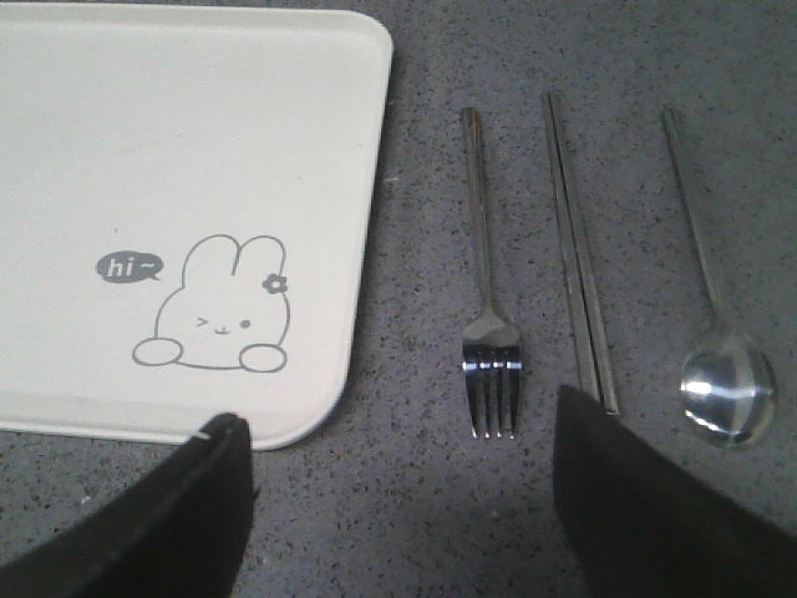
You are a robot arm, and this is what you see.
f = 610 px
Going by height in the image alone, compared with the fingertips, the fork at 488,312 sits higher.
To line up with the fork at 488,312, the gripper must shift right.
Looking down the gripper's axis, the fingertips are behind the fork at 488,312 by 15 centimeters.
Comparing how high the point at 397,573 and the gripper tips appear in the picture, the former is lower.
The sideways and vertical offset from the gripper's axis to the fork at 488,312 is 4 centimeters to the right and 4 centimeters down.
